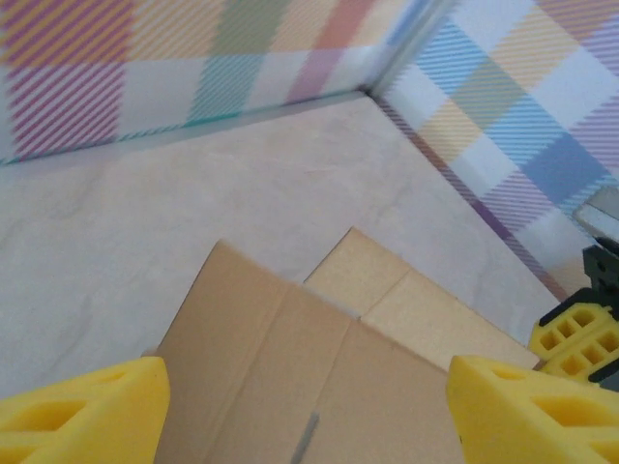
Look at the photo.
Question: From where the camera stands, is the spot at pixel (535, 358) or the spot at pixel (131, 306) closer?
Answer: Comparing the spot at pixel (535, 358) with the spot at pixel (131, 306), the nearer to the camera is the spot at pixel (535, 358).

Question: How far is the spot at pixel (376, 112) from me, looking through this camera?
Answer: Seen from the camera, the spot at pixel (376, 112) lies at a depth of 672 millimeters.

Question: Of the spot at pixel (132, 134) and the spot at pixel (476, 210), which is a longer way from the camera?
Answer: From the camera's viewpoint, the farther of the spot at pixel (132, 134) and the spot at pixel (476, 210) is the spot at pixel (476, 210).

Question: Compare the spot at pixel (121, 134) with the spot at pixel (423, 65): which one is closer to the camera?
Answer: Looking at the spot at pixel (121, 134) and the spot at pixel (423, 65), what sits nearer the lens is the spot at pixel (121, 134).

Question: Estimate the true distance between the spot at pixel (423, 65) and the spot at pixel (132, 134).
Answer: The vector from the spot at pixel (423, 65) to the spot at pixel (132, 134) has a length of 532 millimeters.

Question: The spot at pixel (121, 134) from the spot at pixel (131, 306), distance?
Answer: The real-world distance between the spot at pixel (121, 134) and the spot at pixel (131, 306) is approximately 190 millimeters.

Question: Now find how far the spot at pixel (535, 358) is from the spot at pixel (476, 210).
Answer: The segment joining the spot at pixel (476, 210) and the spot at pixel (535, 358) has a length of 539 millimeters.

